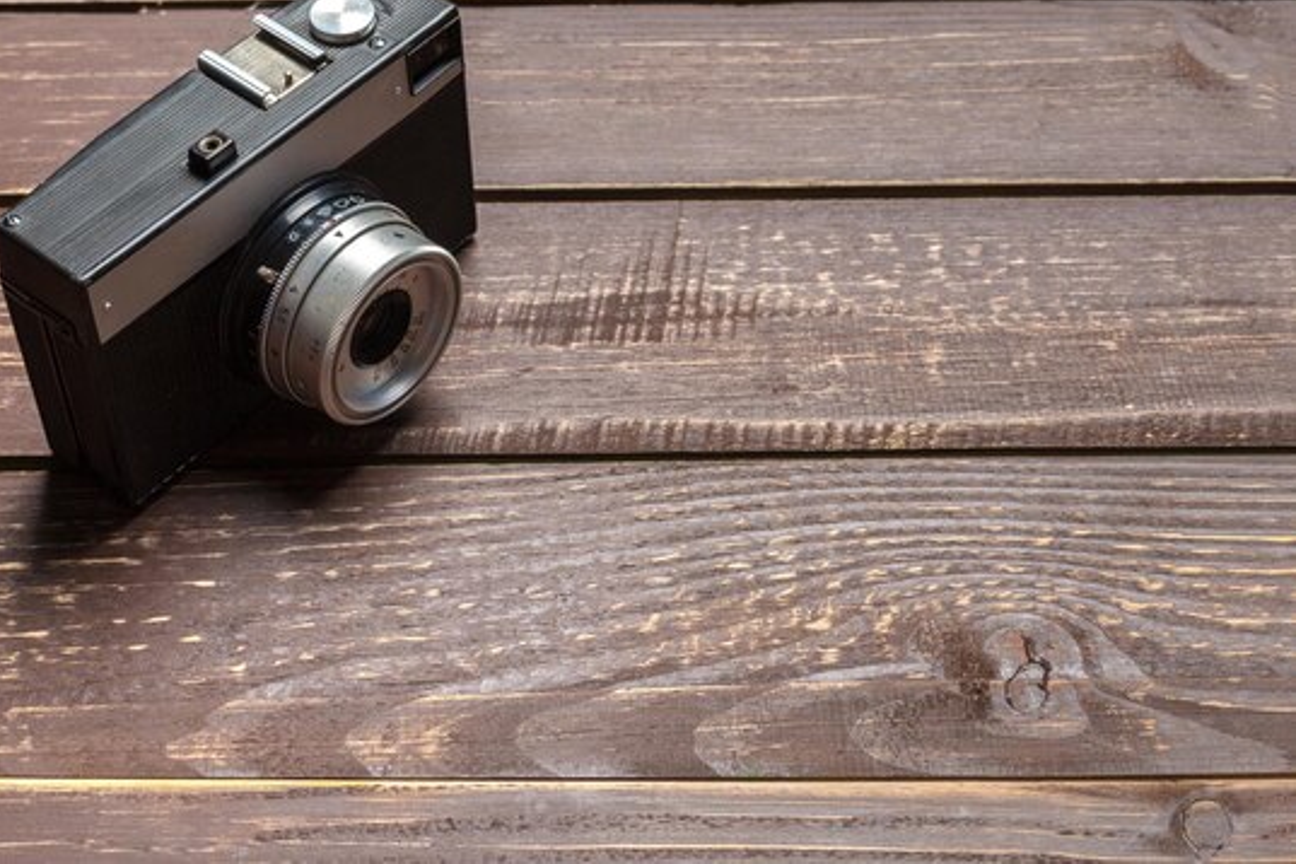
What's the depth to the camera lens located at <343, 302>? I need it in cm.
70.6 cm or so.
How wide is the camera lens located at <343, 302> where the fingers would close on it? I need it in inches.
Maybe 1.9 in.
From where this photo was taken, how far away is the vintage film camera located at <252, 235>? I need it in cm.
Roughly 71.0 cm.
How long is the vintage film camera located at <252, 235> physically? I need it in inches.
It comes to about 4.5 in.
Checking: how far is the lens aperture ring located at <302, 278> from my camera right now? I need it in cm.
The depth is 70.4 cm.
